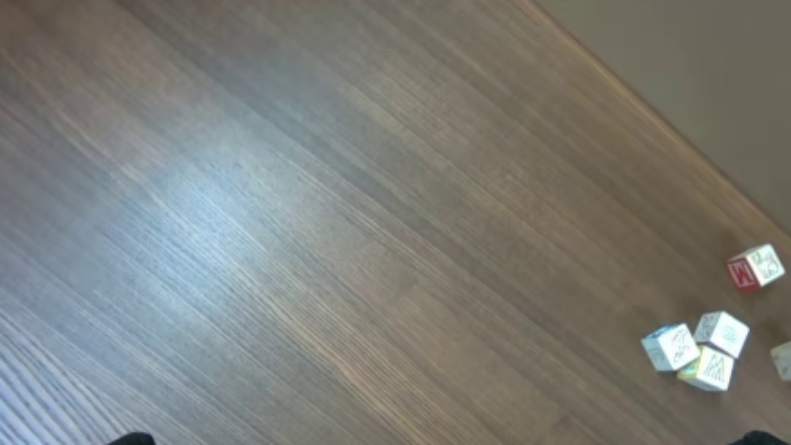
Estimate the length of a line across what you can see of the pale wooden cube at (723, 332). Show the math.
True span ≈ 3.9 cm
Endpoints: (699, 322), (742, 341)
Apparent span = √((742 − 699)² + (341 − 322)²) = 47 px
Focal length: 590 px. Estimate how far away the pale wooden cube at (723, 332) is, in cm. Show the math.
Depth = focal length × true span / apparent span = 590 × 3.9 / 47 = 49.0 cm
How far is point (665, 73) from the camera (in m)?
0.543
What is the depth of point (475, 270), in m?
0.499
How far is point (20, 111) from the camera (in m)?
0.453
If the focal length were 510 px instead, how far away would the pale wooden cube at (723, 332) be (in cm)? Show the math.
Depth = focal length × true span / apparent span = 510 × 3.9 / 47 = 42.3 cm
